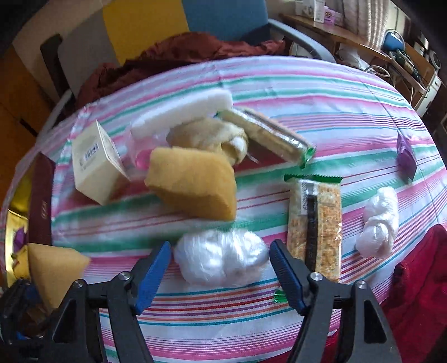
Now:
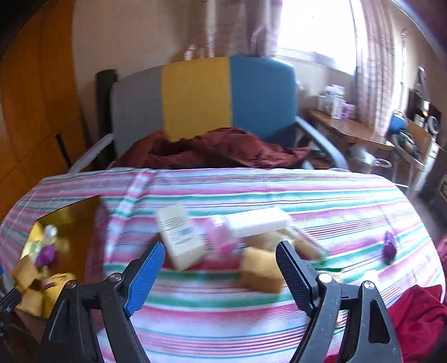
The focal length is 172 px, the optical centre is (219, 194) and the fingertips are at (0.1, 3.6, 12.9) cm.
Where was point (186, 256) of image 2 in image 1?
[94, 182]
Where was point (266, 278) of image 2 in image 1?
[185, 194]
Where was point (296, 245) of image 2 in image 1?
[256, 138]
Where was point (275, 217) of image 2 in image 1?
[207, 94]
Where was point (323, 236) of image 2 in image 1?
[304, 128]
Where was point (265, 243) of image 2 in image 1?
[193, 138]
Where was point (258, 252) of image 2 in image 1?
[167, 152]
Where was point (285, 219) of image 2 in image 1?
[224, 93]
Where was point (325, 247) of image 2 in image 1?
[308, 142]
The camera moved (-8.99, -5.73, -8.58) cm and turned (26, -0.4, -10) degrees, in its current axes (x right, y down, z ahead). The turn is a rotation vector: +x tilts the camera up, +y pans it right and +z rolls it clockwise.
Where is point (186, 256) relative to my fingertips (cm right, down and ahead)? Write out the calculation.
Match in image 1: (94, 182)
Lens distortion: too large to triangulate
Estimated depth ~ 23.4 cm
Right of the camera ~ -4.8 cm
Down from the camera ~ 8.9 cm
From the fingertips = (right, down, depth) - fingertips = (-4.8, 8.9, 23.4) - (0.1, 3.6, 12.9) = (-4.9, 5.3, 10.5) cm
Between the fingers? no
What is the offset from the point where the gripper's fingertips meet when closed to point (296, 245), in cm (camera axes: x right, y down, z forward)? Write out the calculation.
Match in image 1: (256, 138)
Lens distortion: too large to triangulate
Estimated depth ~ 25.3 cm
Right of the camera ~ 12.5 cm
Down from the camera ~ 8.3 cm
From the fingertips = (right, down, depth) - fingertips = (12.5, 8.3, 25.3) - (0.1, 3.6, 12.9) = (12.4, 4.7, 12.4) cm
Between the fingers? no
